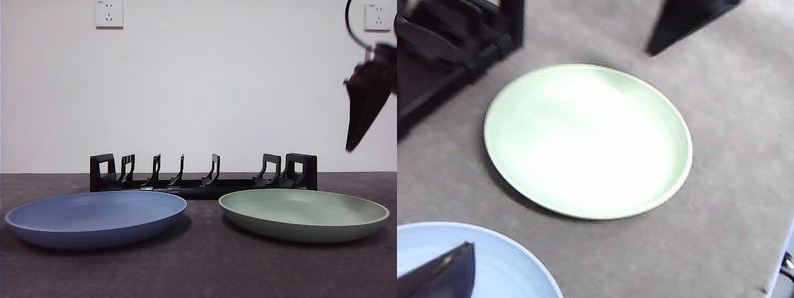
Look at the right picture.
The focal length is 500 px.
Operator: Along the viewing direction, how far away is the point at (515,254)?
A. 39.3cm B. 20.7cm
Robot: A
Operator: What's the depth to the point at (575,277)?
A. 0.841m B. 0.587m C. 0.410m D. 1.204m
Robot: C
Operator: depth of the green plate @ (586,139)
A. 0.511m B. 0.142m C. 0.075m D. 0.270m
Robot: A
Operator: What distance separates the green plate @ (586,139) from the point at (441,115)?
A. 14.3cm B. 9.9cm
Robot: A
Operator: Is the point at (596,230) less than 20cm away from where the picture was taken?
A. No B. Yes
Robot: A
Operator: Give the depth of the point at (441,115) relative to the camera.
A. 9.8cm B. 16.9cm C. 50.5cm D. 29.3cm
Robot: C
